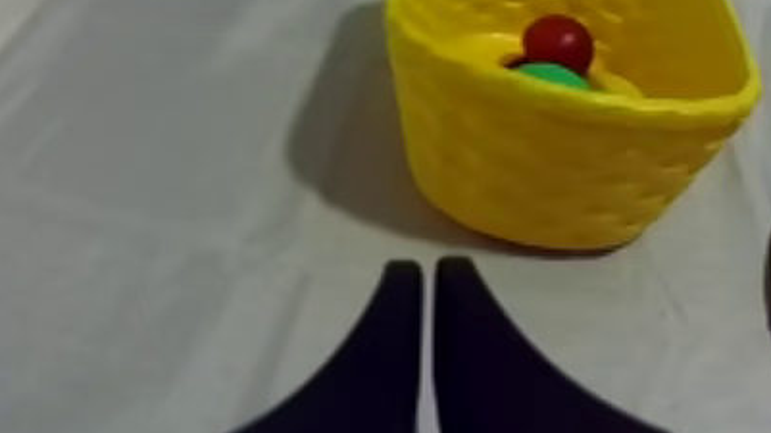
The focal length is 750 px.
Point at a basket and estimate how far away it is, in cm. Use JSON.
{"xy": [535, 160], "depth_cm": 30.8}
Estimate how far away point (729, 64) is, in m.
0.342
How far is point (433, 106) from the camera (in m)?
0.318
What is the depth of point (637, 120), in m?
0.284
